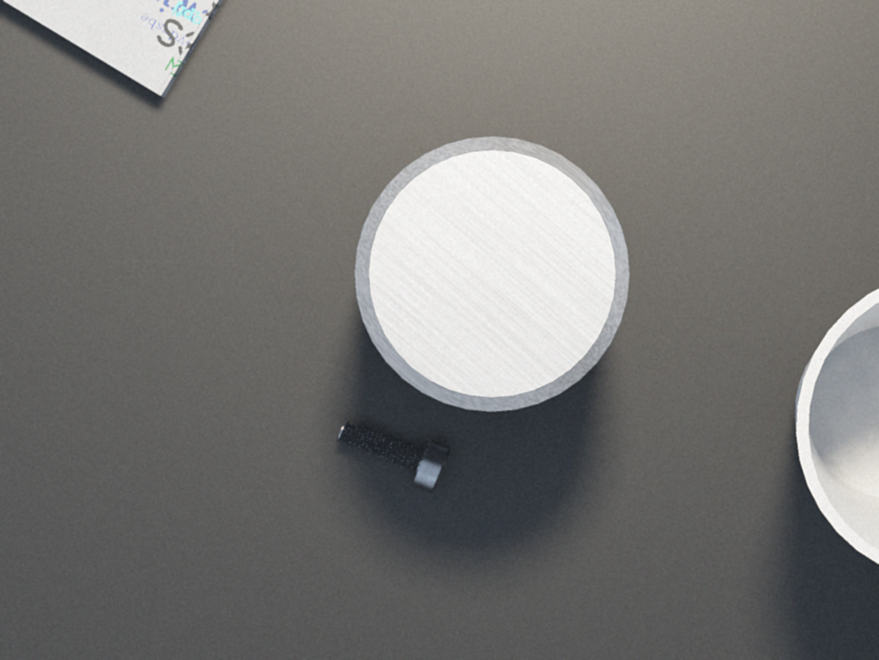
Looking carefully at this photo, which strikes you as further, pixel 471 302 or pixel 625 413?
pixel 625 413

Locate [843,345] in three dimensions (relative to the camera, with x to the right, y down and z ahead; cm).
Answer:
(12.2, 0.5, 93.8)

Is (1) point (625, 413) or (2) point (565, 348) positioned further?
(1) point (625, 413)

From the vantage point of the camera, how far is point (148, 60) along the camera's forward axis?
3.048 feet

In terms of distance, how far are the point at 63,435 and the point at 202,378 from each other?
46 mm

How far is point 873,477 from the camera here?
93.8 centimetres

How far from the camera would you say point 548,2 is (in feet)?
3.09

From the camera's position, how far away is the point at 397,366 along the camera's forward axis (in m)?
0.83

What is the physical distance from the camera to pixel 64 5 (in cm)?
92.9

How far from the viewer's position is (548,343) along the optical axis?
2.729 ft

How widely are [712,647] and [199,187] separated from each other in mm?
209

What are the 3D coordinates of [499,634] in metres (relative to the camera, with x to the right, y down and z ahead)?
(0.018, 0.093, 0.943)

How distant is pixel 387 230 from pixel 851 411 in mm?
182

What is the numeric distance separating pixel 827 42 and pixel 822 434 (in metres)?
0.12

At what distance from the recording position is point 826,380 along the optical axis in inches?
36.92

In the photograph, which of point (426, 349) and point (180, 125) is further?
point (180, 125)

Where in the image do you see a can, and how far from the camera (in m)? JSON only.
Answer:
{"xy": [492, 273], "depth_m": 0.832}

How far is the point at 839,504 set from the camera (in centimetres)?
86.3
